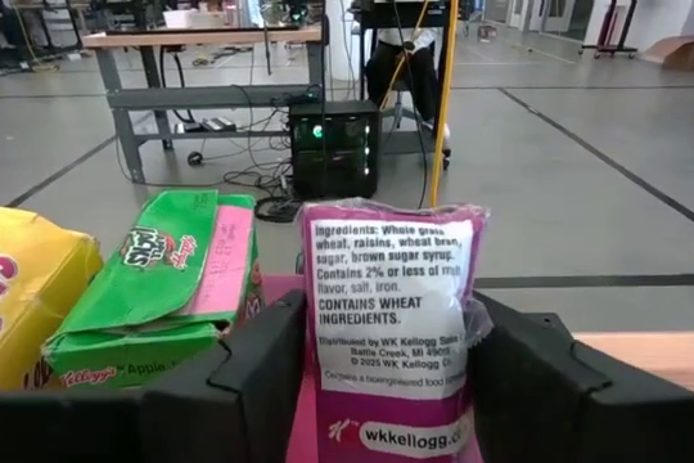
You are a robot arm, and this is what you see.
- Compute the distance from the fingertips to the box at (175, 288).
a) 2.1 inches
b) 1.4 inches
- a
